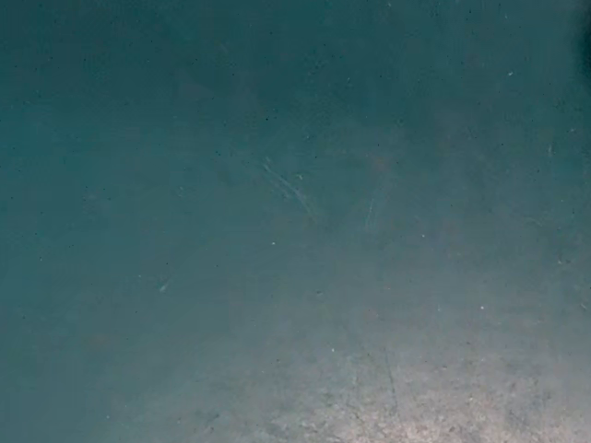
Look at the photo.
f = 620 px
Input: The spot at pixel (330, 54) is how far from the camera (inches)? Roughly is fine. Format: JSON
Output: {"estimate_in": 10}
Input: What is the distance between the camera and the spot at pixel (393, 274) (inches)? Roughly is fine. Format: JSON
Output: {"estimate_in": 10}
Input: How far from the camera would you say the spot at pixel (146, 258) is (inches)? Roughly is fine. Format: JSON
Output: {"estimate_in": 10}
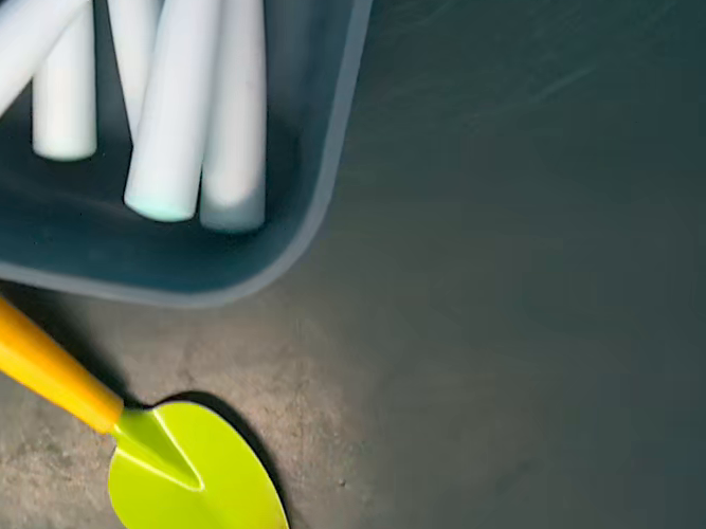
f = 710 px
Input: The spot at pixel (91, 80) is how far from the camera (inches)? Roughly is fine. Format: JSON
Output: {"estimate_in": 10}
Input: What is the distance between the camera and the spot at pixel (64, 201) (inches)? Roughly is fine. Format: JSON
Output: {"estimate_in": 11}
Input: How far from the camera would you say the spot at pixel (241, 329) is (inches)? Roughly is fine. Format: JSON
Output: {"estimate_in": 12}
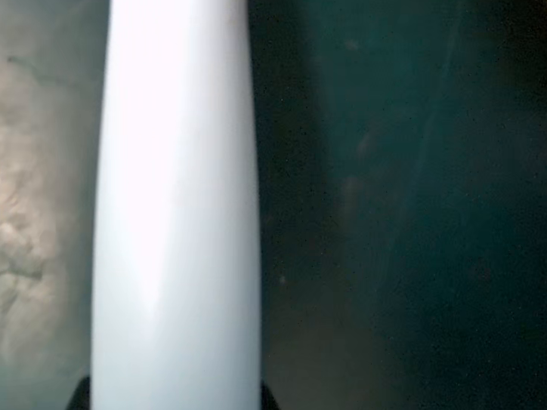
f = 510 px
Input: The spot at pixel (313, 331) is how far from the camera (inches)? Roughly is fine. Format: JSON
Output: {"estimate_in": 4}
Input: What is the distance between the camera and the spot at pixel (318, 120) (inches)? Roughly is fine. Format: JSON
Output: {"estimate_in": 4}
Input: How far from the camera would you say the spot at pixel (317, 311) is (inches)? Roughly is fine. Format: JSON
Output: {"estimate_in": 4}
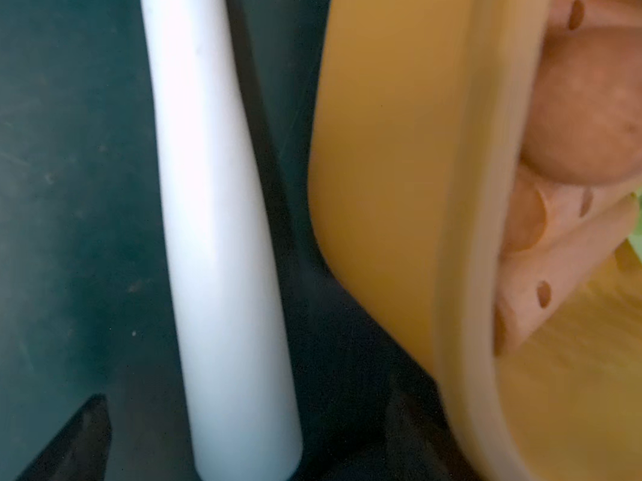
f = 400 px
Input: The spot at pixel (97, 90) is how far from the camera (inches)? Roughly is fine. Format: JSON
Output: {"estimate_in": 3}
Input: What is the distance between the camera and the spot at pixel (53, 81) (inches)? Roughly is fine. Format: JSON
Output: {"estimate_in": 3}
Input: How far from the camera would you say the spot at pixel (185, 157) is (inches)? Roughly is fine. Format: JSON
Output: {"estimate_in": 3}
